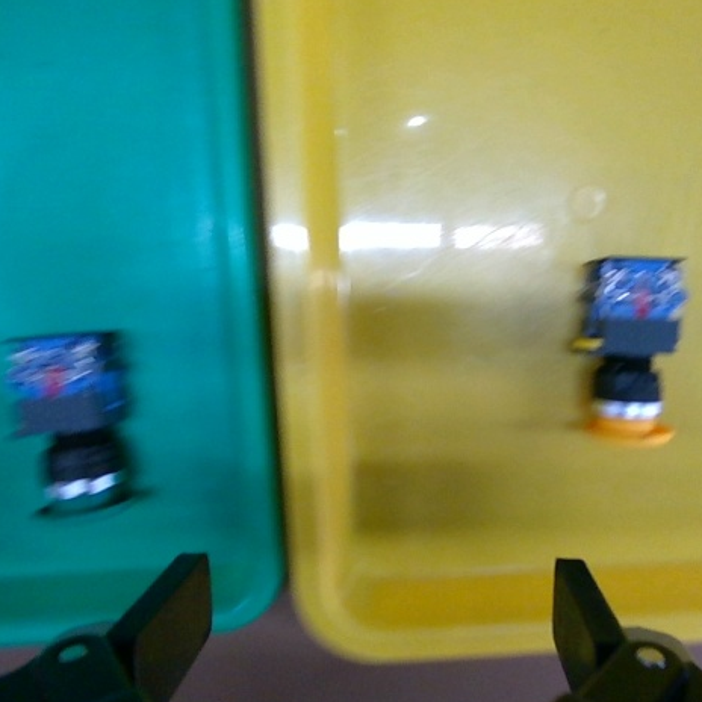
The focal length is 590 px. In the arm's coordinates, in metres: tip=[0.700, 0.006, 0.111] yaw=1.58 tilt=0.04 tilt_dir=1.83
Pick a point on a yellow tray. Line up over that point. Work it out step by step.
Yellow tray: pixel (468, 145)
Going straight down, the gripper lands at: (390, 465)
Gap right in the image ≈ 0.036 m
Gap up in the image ≈ 0.141 m
Image right, in the arm's axes = (cos(yaw), sin(yaw)) = (cos(1.58), sin(1.58)) = (-0.009, 1.000)
Image up, in the arm's axes = (-sin(yaw), cos(yaw)) = (-1.000, -0.009)
Move = gap right × image right + gap up × image up = 0.036 × (-0.009, 1.000) + 0.141 × (-1.000, -0.009) = (-0.141, 0.035) m
Target = tip + move = (0.700, 0.006) + (-0.141, 0.035) = (0.559, 0.041) m
Length of the move = √((-0.141)² + 0.035²) = 0.145 m
Lined up to begin with (within 0.02 m)? 0.145 ≥ 0.02, so no
